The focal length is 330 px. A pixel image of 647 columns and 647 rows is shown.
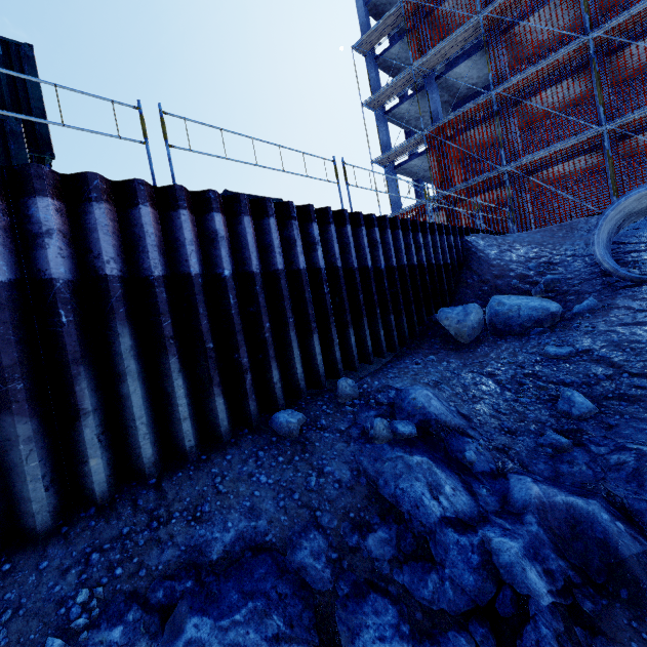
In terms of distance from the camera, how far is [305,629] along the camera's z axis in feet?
9.16

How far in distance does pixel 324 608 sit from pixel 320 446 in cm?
182

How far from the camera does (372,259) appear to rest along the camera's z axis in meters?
7.63

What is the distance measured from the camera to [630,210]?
8.68m

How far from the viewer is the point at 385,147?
24289mm

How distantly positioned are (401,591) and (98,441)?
3466 millimetres

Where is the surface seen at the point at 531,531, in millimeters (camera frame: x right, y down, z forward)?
(2117, 2120, 3357)

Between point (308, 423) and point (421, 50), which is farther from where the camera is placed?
point (421, 50)

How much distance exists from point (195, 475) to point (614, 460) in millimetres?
5099

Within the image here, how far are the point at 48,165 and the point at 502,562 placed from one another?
11.6 metres

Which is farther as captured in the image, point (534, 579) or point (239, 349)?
point (239, 349)

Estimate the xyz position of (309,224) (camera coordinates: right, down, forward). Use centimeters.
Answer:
(-28, -189, 622)

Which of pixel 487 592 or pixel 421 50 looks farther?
pixel 421 50

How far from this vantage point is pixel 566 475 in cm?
405

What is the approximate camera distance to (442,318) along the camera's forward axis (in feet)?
24.8

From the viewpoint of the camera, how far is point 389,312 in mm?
7666

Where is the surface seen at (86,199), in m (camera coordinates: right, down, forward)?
(-2.75, -1.44, 3.79)

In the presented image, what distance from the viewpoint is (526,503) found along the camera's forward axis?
360cm

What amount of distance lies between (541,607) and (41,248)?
5.84 metres

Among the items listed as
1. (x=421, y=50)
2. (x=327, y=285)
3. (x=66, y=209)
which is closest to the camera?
(x=66, y=209)

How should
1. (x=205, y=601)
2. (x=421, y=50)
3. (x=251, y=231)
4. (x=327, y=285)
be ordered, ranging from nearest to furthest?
(x=205, y=601), (x=251, y=231), (x=327, y=285), (x=421, y=50)

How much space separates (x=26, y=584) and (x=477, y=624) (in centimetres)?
397

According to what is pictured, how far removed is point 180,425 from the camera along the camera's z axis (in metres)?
4.21
